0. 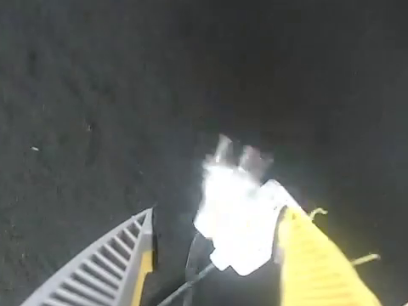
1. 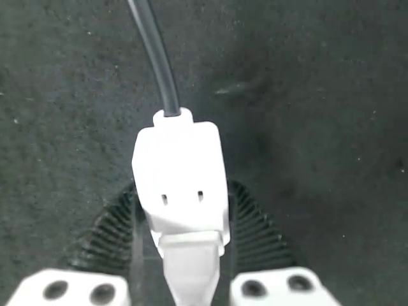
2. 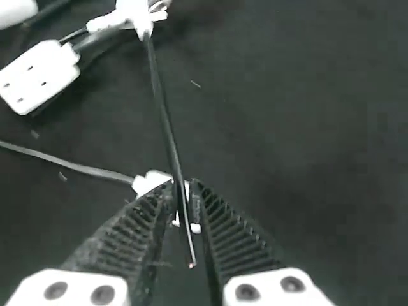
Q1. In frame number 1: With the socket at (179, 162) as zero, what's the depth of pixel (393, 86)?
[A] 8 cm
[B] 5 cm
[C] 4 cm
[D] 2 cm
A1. C

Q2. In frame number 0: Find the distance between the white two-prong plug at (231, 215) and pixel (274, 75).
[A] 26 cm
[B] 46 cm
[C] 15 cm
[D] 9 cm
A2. D

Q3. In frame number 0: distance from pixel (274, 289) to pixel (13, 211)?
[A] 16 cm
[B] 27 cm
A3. A

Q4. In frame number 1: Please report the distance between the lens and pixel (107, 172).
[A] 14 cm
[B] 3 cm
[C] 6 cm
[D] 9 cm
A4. A

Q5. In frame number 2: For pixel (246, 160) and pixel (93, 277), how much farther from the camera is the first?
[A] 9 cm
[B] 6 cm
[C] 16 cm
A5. C

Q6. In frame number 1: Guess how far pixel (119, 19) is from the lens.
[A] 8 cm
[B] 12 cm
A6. B

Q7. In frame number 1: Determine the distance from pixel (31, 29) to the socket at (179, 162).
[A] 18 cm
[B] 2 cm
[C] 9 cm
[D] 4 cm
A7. C

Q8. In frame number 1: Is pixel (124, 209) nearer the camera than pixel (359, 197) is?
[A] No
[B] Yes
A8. B

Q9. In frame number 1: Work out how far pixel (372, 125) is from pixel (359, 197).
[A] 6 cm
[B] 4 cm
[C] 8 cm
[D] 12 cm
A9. B

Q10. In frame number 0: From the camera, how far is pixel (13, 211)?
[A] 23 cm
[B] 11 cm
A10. A

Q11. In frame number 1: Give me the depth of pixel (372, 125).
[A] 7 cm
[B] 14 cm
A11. B

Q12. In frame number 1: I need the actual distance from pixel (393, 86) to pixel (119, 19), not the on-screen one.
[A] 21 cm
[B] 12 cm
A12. B

